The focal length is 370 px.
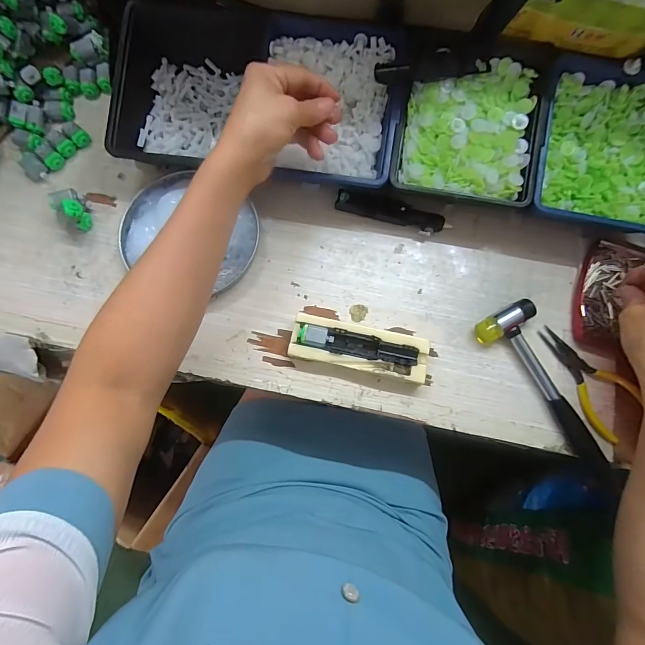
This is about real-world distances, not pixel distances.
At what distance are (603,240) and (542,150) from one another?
0.130 m

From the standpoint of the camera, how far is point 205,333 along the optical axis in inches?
15.29

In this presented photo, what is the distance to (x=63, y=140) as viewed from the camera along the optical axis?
42.1cm

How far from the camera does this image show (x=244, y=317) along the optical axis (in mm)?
395

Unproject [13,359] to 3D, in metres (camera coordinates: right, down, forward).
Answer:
(-0.319, 0.038, 0.379)

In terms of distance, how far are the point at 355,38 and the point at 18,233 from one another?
1.374 ft

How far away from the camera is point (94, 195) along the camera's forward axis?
16.56 inches

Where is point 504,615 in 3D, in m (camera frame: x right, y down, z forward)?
(0.351, 0.564, 0.709)

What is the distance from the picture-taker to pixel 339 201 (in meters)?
0.408

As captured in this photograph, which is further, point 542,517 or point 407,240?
point 542,517

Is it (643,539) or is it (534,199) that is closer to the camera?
(643,539)

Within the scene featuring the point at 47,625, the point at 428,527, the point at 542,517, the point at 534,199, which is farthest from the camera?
the point at 542,517

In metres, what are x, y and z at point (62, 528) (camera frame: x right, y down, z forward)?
(-0.125, 0.099, 0.177)

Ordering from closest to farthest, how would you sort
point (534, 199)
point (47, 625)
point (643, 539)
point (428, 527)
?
point (47, 625)
point (643, 539)
point (534, 199)
point (428, 527)

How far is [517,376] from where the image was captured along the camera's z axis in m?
0.385

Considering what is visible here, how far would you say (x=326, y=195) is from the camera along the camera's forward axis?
16.36 inches

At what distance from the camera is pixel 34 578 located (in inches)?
6.38

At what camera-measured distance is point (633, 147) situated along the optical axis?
385mm

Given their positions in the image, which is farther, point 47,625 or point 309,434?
point 309,434

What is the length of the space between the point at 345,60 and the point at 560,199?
0.269 m

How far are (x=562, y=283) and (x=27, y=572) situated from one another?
495mm

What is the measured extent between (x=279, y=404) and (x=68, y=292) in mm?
281

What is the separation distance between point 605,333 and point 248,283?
0.390 metres
